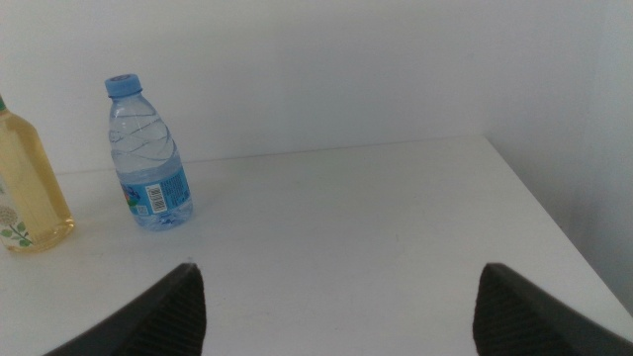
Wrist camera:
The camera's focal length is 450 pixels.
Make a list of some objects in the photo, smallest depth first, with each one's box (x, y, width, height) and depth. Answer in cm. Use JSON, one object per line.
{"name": "clear plastic water bottle", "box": [105, 74, 88, 156], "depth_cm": 46.0}
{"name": "yellow liquid bottle", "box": [0, 97, 74, 155], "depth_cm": 47.0}

